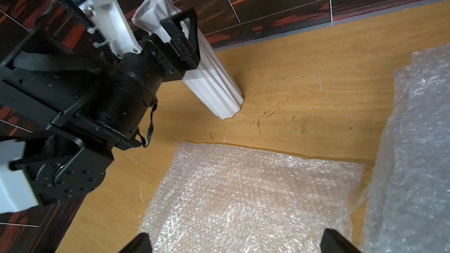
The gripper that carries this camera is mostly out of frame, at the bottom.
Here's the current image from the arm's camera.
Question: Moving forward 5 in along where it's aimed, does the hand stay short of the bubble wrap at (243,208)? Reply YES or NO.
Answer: YES

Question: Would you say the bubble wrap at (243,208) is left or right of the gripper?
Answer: right

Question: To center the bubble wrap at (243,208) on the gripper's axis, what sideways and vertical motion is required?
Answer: right: 0.7 in and down: 6.2 in

